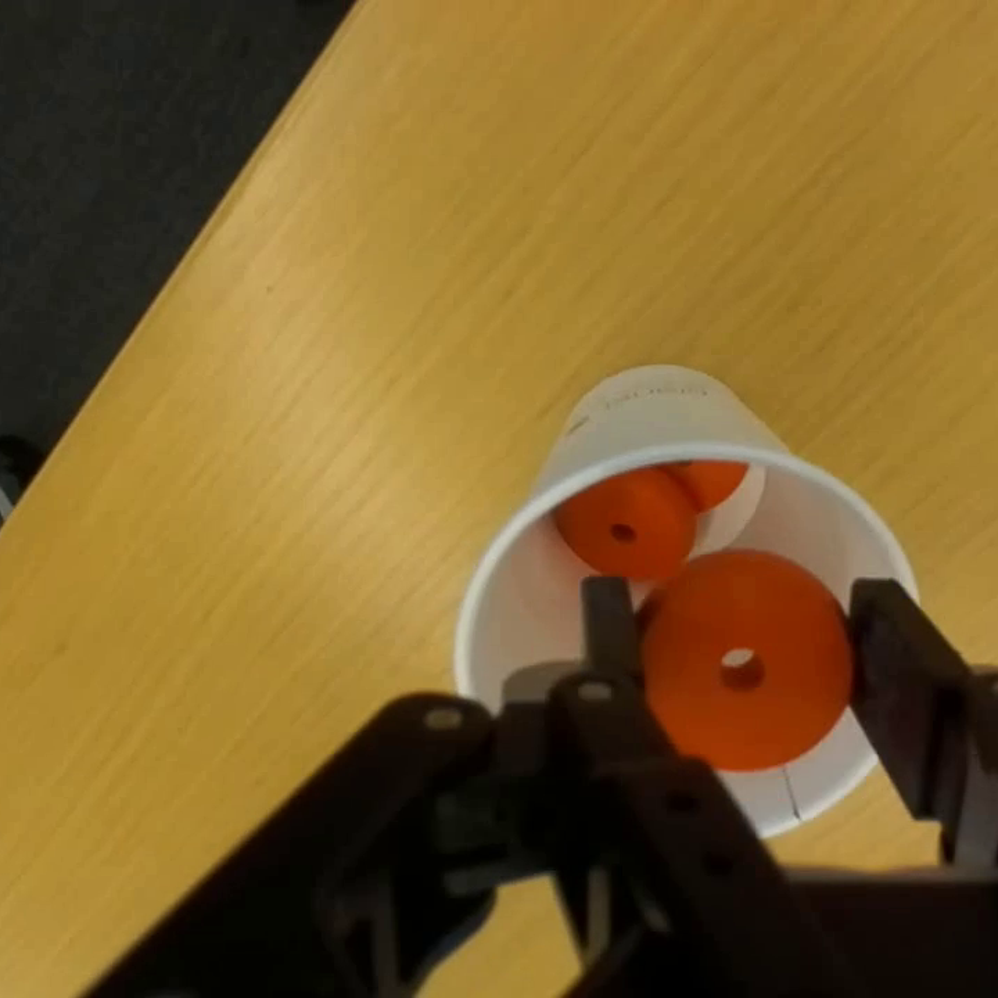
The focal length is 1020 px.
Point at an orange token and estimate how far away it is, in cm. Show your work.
Location: (743, 621)
Edges: (746, 550), (746, 769)
Size in the image = 769 - 550 = 219 px
True size ≈ 3.6 cm
Distance = focal length · true size / size in the image = 1020 · 3.6 / 219 = 16.8 cm
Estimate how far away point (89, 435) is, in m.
0.30
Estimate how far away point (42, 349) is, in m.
1.35
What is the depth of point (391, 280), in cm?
27.6
